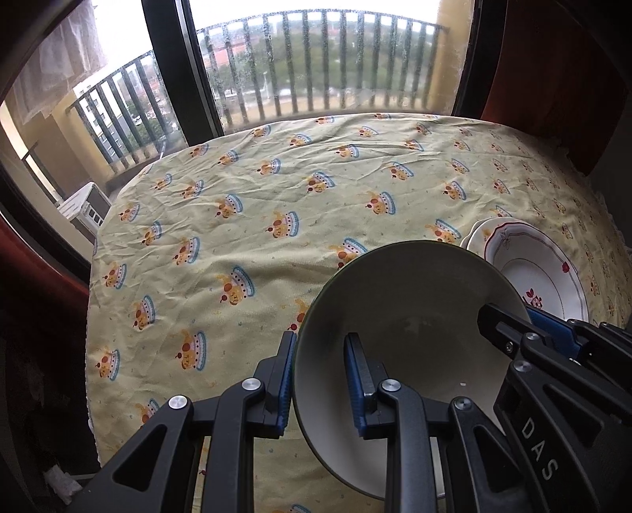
pixel 382,293 depth (from camera) - 122 millimetres.
sensor-to-pixel 224,273 distance - 234 millimetres.
nearer the camera, pixel 465,289 or pixel 194,263 - Pixel 465,289.
pixel 254,265 depth estimate - 235 millimetres.
depth of pixel 403,138 - 348 millimetres.
distance from camera to pixel 384,156 - 321 millimetres.
Euclidean pixel 384,156–pixel 382,293 - 281 millimetres.
